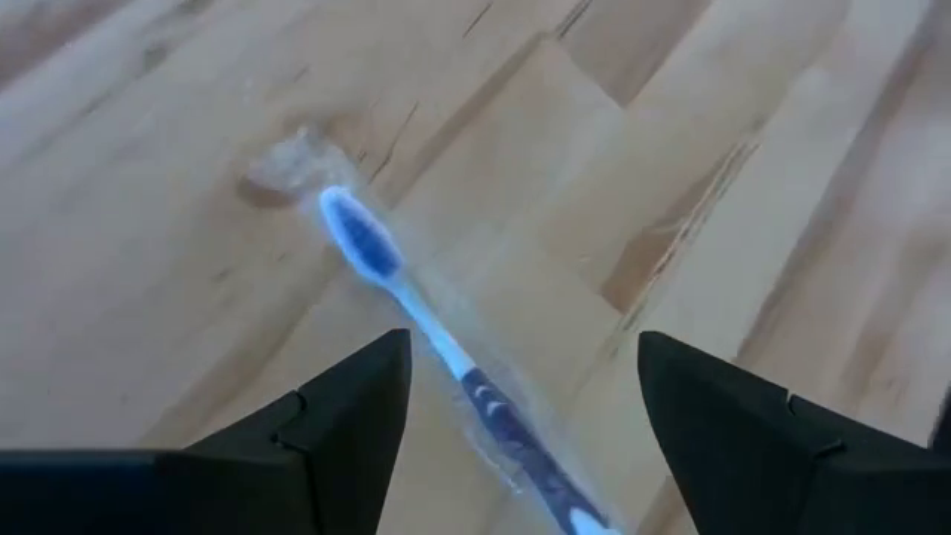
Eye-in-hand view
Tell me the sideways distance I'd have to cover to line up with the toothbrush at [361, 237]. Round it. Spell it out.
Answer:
left: four centimetres
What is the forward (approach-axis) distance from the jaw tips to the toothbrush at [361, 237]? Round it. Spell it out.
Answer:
four centimetres
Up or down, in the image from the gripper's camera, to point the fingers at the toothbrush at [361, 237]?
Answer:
up
